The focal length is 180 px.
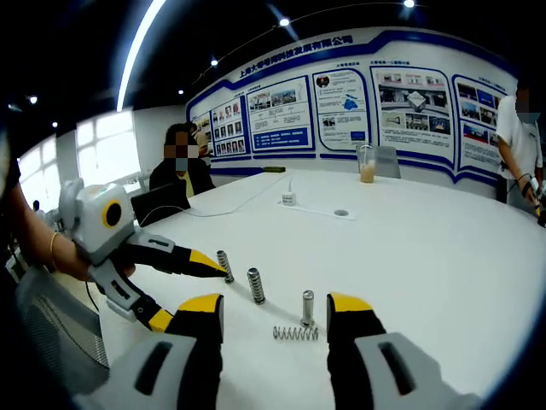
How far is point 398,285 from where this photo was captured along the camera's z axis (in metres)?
0.21

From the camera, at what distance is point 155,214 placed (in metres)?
0.56

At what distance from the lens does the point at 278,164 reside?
278.6 cm

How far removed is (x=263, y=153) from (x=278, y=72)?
4.541 ft

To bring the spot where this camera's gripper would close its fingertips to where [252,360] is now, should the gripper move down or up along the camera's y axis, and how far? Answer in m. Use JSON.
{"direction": "down", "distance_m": 0.100}

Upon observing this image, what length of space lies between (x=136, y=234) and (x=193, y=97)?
490.6cm

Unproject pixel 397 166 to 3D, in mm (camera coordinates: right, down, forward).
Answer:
(1116, -416, 1347)

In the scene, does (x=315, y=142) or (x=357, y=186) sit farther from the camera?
(x=315, y=142)

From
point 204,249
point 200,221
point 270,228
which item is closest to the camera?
point 204,249

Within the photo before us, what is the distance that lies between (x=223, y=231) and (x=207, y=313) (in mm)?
389

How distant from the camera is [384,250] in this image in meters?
0.30

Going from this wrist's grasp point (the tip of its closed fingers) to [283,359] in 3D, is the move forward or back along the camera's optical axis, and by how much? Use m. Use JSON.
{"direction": "forward", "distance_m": 0.018}

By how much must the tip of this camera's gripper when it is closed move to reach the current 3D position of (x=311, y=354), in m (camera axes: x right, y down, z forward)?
(0.034, 0.093, 0.020)

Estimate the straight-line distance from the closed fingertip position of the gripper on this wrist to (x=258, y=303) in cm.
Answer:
12.5

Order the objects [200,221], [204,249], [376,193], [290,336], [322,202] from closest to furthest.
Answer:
1. [290,336]
2. [204,249]
3. [200,221]
4. [322,202]
5. [376,193]

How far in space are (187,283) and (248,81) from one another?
3.20 meters

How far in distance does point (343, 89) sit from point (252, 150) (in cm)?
184.3

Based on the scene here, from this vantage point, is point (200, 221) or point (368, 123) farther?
point (368, 123)

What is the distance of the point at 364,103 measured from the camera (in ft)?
5.28

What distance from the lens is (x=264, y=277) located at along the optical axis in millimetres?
278

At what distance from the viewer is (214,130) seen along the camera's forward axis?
3459 mm

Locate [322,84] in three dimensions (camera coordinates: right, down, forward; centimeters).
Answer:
(58.1, -159.9, 181.2)

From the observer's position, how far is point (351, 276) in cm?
25.3

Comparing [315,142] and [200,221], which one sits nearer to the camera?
[200,221]

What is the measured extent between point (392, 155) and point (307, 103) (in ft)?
4.33

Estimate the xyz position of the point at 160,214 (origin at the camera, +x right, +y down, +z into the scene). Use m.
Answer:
(-0.437, 0.014, 0.579)

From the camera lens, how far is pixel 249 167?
3227 mm
